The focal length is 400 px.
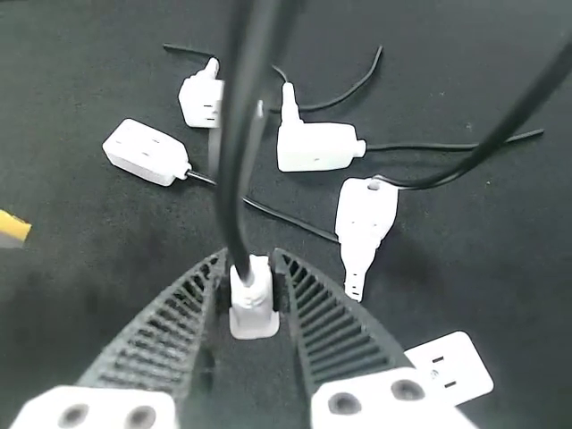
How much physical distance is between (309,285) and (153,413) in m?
0.056

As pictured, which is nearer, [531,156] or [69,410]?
[69,410]

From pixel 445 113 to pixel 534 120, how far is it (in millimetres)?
59

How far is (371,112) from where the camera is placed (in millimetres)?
278

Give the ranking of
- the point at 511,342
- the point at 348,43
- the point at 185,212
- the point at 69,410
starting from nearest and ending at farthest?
1. the point at 69,410
2. the point at 511,342
3. the point at 185,212
4. the point at 348,43

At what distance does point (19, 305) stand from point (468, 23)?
14.15 inches

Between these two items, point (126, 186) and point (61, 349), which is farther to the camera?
point (126, 186)

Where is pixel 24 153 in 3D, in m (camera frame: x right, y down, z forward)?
(-0.182, -0.041, 0.270)

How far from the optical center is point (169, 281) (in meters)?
0.229

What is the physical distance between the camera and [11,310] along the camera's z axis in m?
0.225

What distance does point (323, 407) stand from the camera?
7.6cm

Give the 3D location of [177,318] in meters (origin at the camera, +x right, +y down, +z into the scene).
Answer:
(-0.029, 0.026, 0.099)

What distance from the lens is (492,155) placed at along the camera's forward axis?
0.860 feet

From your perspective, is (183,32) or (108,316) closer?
(108,316)

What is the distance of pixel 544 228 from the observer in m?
0.240

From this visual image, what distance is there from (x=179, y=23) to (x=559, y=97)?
286mm

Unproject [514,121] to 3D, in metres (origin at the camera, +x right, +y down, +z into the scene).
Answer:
(0.147, -0.063, 0.273)

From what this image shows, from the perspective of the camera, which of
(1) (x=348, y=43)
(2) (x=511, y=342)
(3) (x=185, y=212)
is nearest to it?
(2) (x=511, y=342)

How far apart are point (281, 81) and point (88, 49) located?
0.152 m

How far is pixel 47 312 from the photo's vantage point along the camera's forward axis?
0.737 feet

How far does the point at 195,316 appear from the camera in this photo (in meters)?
0.101

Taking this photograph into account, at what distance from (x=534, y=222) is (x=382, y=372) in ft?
0.662

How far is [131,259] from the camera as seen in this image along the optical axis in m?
0.236
